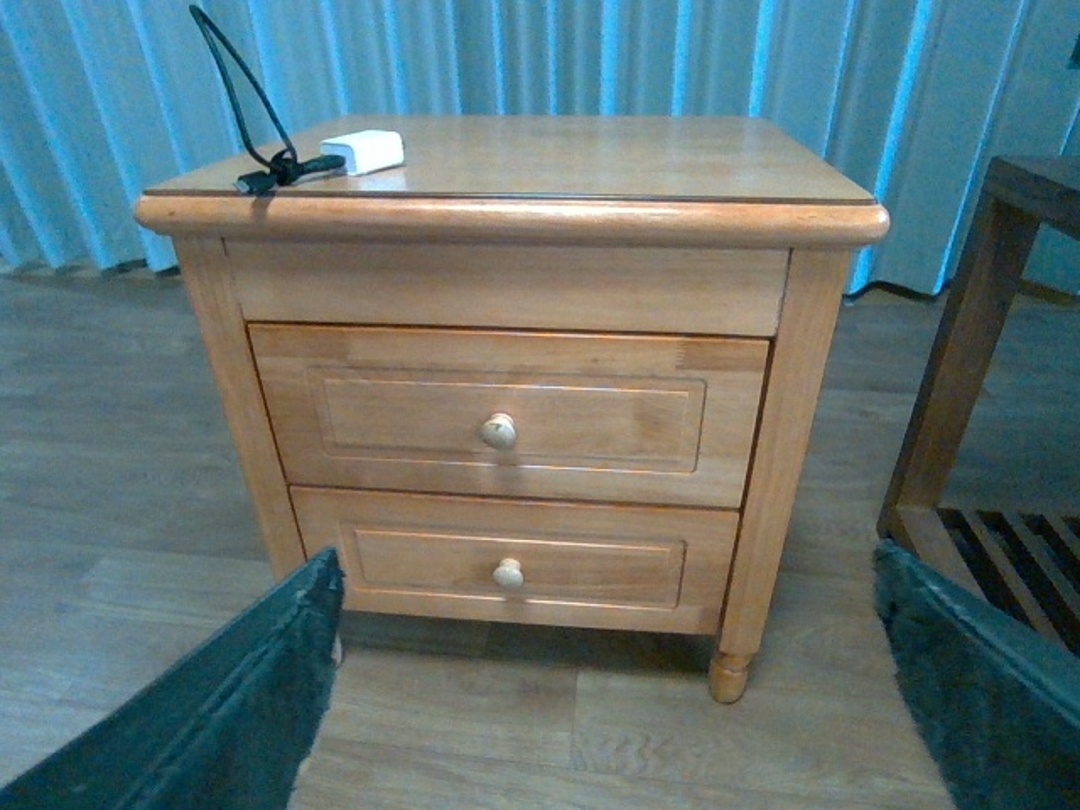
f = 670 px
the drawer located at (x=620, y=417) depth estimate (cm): 49.4
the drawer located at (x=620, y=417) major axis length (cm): 36.9
